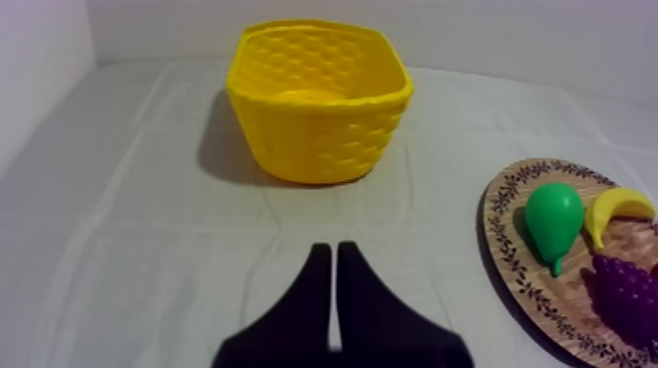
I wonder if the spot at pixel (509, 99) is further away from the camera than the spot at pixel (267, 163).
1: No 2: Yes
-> 2
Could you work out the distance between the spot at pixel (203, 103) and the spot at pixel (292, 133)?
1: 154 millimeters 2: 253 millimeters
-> 2
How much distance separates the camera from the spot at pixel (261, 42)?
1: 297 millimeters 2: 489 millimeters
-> 2
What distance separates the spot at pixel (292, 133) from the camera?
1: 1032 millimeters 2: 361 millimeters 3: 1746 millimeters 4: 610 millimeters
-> 2
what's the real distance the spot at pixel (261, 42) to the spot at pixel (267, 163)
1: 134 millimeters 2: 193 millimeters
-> 2
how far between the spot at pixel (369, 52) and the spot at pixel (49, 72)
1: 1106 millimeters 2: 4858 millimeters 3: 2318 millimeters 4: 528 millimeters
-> 4
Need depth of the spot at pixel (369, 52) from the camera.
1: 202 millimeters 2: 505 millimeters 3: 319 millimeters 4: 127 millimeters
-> 2
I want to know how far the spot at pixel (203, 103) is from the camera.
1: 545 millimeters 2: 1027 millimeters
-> 1
